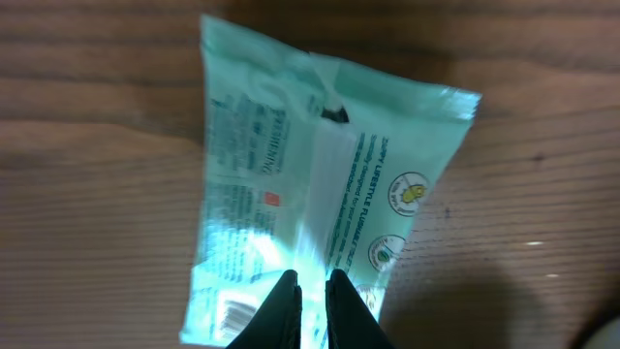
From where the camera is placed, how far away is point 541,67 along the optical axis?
10.8cm

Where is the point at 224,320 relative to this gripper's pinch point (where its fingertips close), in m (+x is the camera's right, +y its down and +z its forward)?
(-0.035, 0.025, 0.032)

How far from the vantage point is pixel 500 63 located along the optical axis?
0.108 m

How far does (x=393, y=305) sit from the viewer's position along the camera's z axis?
0.137 metres

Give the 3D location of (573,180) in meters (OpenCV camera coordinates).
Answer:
(0.100, 0.002, 0.119)

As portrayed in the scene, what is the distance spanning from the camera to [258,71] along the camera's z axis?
93 mm

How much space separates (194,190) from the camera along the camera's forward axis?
4.95 inches

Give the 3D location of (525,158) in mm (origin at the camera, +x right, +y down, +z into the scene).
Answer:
(80, -6, 117)

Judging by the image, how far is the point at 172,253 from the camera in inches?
5.29

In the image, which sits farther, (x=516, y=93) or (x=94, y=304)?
(x=94, y=304)

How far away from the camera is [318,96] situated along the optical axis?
9.3cm

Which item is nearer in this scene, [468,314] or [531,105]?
[531,105]

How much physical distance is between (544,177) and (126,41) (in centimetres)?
16.2

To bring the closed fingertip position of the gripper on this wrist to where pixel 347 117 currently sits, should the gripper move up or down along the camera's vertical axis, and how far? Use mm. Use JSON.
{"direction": "up", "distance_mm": 50}

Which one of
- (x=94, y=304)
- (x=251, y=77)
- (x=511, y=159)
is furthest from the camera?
(x=94, y=304)

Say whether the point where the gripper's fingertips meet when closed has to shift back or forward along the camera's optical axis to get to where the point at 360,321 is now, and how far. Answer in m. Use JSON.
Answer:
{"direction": "back", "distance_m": 0.032}

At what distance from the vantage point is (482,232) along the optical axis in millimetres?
126

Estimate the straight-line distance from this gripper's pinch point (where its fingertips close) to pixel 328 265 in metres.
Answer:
0.015

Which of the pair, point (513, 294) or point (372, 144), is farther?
point (513, 294)

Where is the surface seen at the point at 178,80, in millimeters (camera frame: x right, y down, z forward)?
(-49, -34, 114)

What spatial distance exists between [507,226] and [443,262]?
0.029 metres

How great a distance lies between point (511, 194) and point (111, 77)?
157 mm

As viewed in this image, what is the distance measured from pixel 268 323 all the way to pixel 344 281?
0.027m

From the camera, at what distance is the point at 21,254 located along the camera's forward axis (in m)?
0.137

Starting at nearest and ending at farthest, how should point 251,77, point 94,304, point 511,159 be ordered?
point 251,77, point 511,159, point 94,304

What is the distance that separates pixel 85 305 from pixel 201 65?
12.3 cm

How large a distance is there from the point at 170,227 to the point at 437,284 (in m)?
0.115
